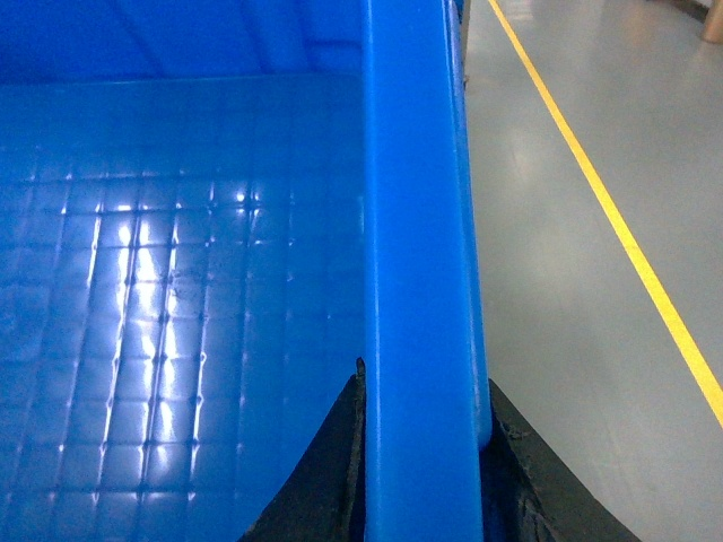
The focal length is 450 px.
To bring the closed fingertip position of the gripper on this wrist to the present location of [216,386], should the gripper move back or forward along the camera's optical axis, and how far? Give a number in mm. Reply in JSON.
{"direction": "forward", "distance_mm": 119}

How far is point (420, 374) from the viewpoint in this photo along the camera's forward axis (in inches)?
2.70

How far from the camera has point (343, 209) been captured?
0.24 m

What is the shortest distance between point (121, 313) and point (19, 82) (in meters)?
0.17

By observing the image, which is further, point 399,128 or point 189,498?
point 189,498

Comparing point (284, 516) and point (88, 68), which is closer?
point (284, 516)

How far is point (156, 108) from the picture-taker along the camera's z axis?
26.8cm

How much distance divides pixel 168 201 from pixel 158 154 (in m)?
0.03

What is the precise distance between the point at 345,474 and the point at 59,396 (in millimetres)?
223

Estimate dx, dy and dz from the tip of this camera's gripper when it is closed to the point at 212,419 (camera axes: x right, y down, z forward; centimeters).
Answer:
(-8.3, 4.3, 11.4)

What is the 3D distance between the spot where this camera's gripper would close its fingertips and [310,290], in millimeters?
136

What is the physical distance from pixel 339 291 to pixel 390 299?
15.9cm

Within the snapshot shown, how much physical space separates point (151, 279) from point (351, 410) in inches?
7.87

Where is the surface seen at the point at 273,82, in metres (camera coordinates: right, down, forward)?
(-0.056, -0.117, 0.267)

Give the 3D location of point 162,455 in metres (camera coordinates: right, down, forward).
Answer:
(-0.097, 0.082, 0.212)

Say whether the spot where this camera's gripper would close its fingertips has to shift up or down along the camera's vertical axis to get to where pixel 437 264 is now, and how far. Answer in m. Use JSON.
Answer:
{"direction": "up", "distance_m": 0.025}

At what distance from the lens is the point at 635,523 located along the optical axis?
3.237ft

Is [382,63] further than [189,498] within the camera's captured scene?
No

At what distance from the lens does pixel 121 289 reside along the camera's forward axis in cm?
24.0

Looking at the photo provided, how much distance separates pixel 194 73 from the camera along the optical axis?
0.27 m

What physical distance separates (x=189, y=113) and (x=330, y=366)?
6.74 inches

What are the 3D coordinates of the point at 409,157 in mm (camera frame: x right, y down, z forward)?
(7, -21, 77)

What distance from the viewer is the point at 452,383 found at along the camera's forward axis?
67 mm

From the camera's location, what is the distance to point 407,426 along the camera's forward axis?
0.07m

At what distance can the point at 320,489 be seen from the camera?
0.06 meters
